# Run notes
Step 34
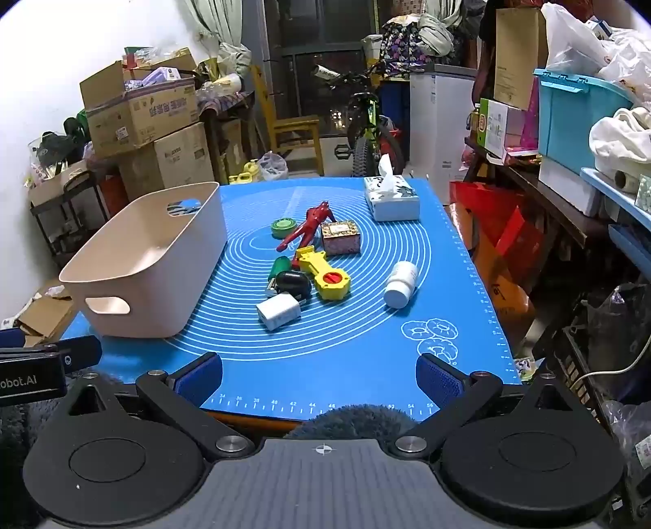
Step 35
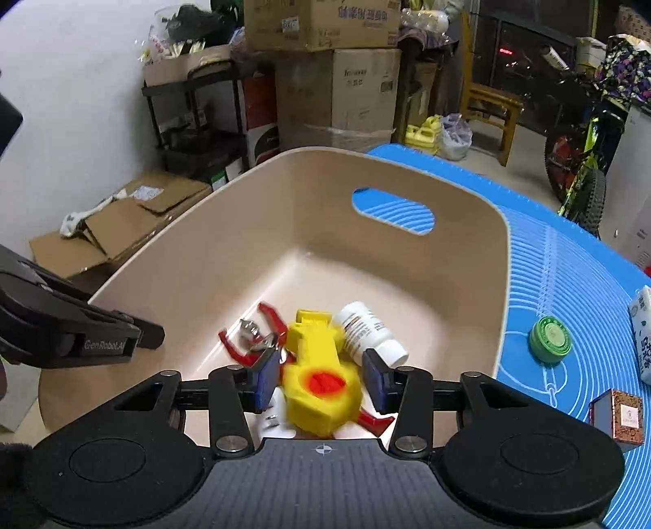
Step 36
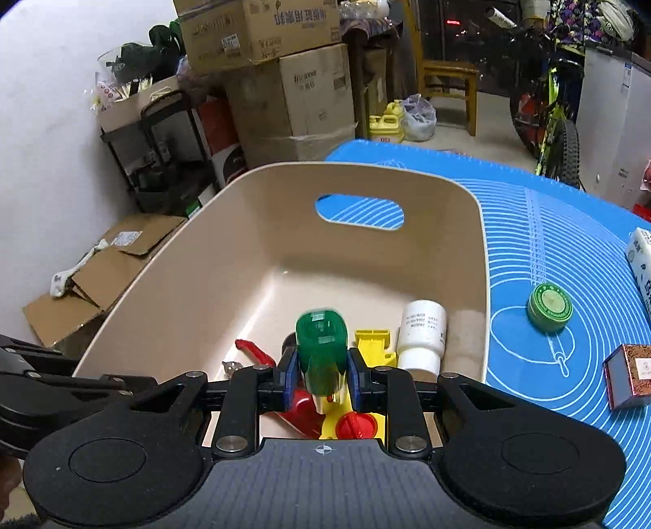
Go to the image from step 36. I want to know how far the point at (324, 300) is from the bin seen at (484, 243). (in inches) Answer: 6.8
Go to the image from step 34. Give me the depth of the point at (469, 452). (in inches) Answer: 2.0
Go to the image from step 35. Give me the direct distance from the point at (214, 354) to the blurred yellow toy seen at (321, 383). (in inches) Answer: 5.0
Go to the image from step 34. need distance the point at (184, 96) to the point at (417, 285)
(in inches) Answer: 51.5
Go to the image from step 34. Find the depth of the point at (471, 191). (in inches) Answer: 42.9
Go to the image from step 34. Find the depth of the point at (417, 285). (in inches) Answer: 16.8
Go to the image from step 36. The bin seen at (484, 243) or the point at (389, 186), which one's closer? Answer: bin seen at (484, 243)
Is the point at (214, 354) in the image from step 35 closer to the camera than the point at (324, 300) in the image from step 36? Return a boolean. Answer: true
